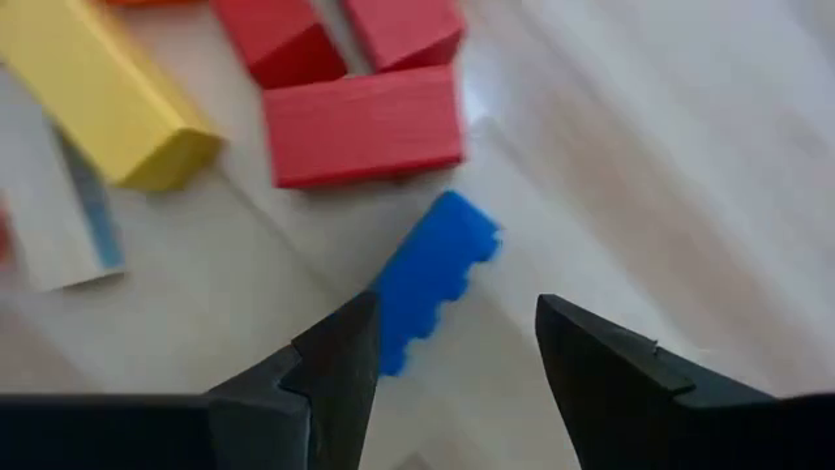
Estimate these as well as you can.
The gripper's remaining advance to be level with the blue block at pixel [437, 294] is 2 cm.
In the tool frame, the up-or-down offset from the tool line to the red block at pixel [363, 127] is 4 cm up.
With respect to the fingers, the red block at pixel [363, 127] is located on the left.
